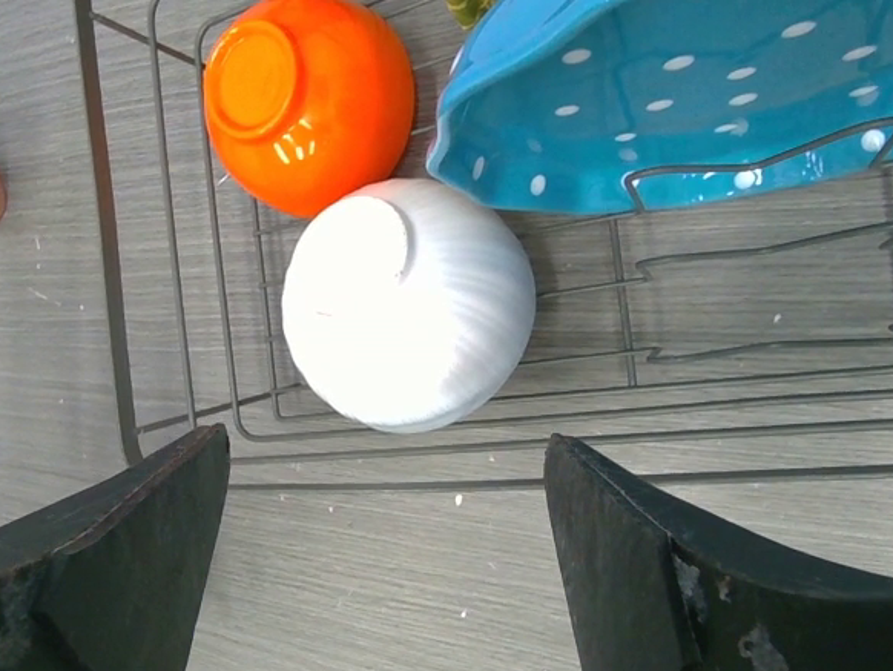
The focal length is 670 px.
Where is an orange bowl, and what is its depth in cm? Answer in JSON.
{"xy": [307, 83], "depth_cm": 29.2}
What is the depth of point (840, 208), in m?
0.271
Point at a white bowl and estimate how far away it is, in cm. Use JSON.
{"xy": [411, 284], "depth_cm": 25.4}
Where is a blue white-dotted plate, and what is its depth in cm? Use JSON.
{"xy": [660, 103], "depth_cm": 21.2}
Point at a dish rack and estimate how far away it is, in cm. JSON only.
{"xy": [609, 375], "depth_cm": 31.5}
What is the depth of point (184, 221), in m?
0.427
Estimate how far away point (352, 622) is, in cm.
38.6
